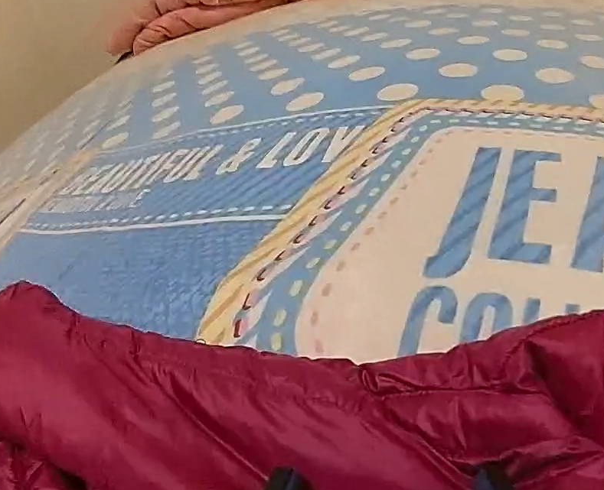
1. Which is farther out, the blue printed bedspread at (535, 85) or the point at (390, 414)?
The blue printed bedspread at (535, 85), I'd say.
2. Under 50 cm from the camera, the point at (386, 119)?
yes
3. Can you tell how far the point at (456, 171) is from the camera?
Looks like 22.6 cm.
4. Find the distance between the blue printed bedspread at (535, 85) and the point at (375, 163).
approx 15.0 cm
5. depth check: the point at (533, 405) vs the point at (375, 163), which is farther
The point at (375, 163) is deeper.
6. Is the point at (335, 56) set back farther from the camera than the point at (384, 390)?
yes
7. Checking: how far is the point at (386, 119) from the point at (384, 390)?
It's about 22.1 cm.
